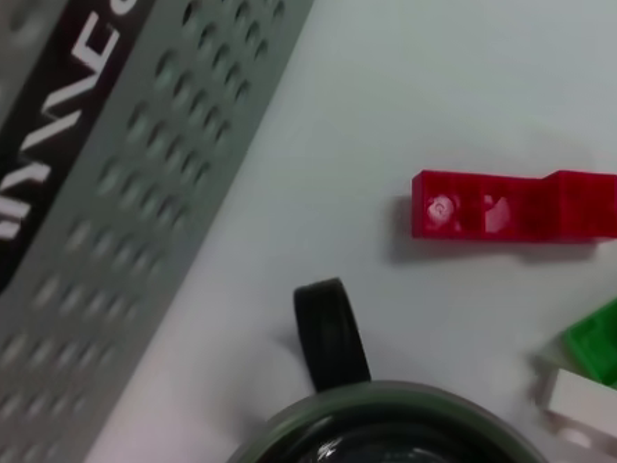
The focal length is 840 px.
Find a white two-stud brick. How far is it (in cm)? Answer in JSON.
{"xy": [598, 417], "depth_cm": 18.5}
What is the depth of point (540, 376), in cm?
20.1
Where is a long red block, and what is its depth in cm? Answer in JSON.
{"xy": [565, 207], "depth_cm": 20.4}
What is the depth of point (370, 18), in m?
0.229
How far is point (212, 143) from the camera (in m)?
0.185
